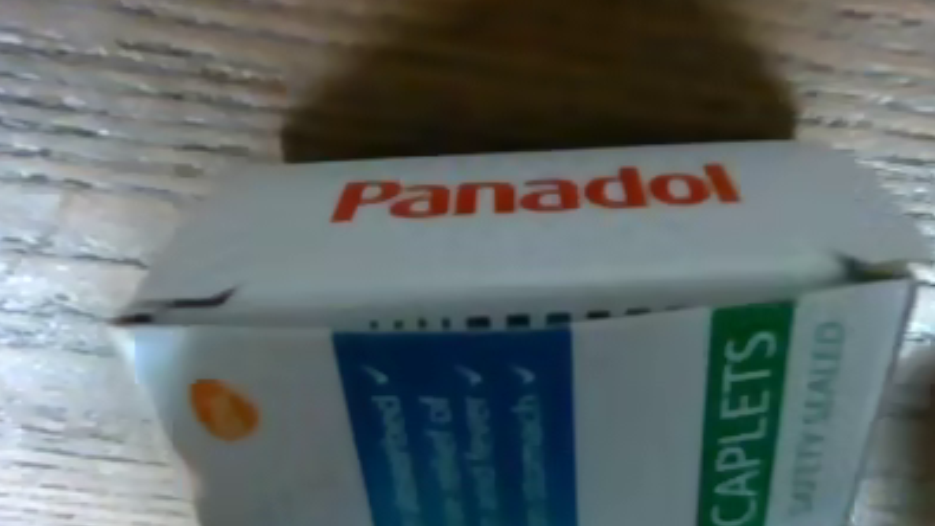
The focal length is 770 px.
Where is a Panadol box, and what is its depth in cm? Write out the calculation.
Pixel: (512, 366)
Edge pixels: (164, 424), (872, 424)
Size in the image = 872 - 164 = 708 px
True size: about 4.7 cm
Depth = focal length * true size / size in the image = 770 * 4.7 / 708 = 5.1 cm
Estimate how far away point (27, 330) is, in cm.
8.0
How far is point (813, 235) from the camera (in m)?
0.050
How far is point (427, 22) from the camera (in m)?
0.064
